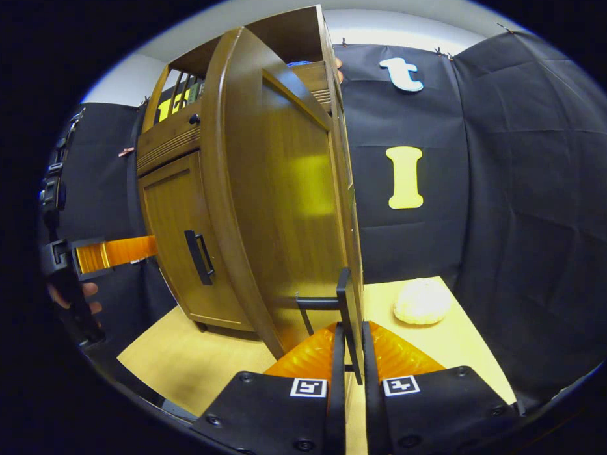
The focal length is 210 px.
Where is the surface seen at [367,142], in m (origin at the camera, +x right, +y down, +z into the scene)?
(0.268, -0.439, 0.829)

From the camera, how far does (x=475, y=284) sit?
2.519 ft

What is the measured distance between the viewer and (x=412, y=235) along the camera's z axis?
0.918m

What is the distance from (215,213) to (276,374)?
0.298ft

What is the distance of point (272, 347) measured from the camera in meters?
0.116

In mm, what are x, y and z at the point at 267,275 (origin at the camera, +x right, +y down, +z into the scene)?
(-22, 32, 120)

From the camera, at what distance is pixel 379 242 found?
956 millimetres

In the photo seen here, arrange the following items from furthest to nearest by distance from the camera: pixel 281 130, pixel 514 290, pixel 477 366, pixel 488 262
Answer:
pixel 488 262
pixel 514 290
pixel 477 366
pixel 281 130

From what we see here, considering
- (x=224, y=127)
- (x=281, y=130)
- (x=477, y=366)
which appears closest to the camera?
(x=224, y=127)

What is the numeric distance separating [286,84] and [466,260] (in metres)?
1.187

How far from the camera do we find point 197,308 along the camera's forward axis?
552 mm

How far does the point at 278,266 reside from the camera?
5.36 inches

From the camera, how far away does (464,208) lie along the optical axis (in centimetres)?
83.1

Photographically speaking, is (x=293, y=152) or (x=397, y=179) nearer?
(x=293, y=152)

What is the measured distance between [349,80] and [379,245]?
94.6 cm

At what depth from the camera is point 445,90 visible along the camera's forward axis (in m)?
0.678

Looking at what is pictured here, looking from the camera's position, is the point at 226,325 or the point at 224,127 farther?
the point at 226,325

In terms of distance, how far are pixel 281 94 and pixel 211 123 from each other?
91 millimetres

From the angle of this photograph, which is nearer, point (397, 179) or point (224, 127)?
point (224, 127)

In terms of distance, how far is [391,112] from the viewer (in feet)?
2.531

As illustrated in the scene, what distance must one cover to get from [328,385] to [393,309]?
59.0 centimetres

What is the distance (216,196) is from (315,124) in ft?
0.686

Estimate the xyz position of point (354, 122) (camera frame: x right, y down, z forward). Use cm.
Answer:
(20.4, -54.1, 81.2)
